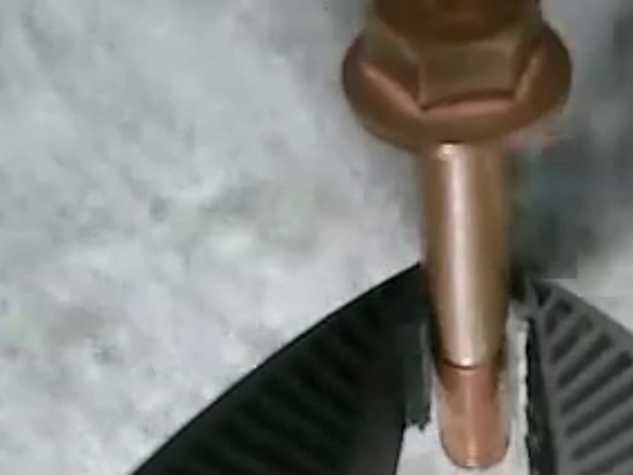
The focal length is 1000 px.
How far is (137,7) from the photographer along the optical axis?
12.3 centimetres

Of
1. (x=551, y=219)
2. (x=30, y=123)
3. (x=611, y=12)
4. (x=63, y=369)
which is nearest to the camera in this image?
(x=611, y=12)

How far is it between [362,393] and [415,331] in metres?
0.01

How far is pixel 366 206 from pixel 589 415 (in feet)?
0.14

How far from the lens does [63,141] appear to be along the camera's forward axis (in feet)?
0.47

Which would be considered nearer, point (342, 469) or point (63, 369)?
point (342, 469)

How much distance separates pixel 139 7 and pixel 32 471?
0.352 feet

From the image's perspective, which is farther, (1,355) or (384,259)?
(1,355)

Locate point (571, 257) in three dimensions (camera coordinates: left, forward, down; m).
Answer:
(-0.032, 0.124, 0.003)

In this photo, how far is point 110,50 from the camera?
0.424 feet

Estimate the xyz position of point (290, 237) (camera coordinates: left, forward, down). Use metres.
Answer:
(0.003, 0.139, 0.000)

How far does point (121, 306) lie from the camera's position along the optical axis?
0.16 m

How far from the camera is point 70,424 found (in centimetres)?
18.5

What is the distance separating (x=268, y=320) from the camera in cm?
15.1

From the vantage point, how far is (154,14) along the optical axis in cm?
12.3

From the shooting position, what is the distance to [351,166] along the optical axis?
12.7 cm

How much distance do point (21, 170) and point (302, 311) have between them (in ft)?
0.14
